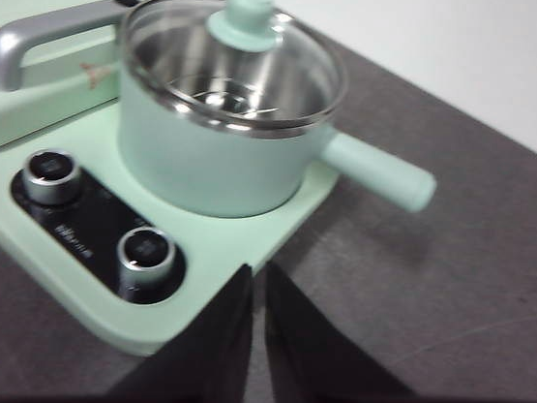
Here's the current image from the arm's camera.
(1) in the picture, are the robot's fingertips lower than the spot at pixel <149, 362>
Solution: No
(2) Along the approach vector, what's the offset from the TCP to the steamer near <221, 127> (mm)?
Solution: 143 mm
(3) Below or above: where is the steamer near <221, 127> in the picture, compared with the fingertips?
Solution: Above
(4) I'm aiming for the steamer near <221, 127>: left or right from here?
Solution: Left
